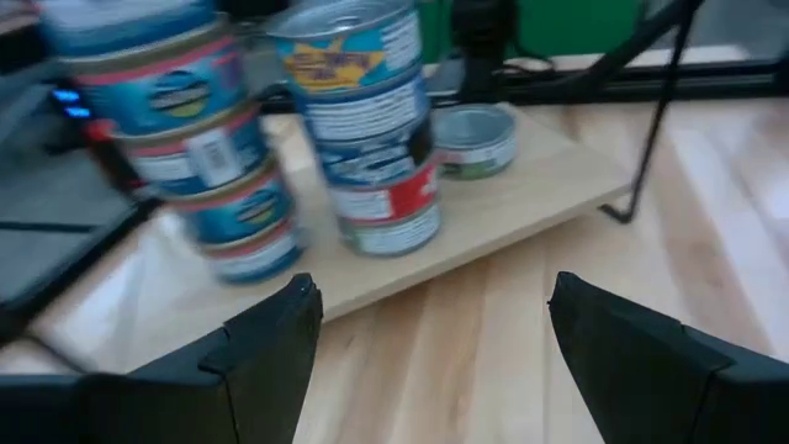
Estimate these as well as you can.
Judging by depth from the camera, is the round blue-labelled tin located at <244, 207> farther or closer than the tuna tin located at <475, 127>? Closer.
To place the round blue-labelled tin located at <244, 207> at the tuna tin located at <475, 127>, which direction across the image would it travel, left or right? Right.
For the tuna tin located at <475, 127> to reach the round blue-labelled tin located at <244, 207>, which vertical direction in the image does it need to move? Down.
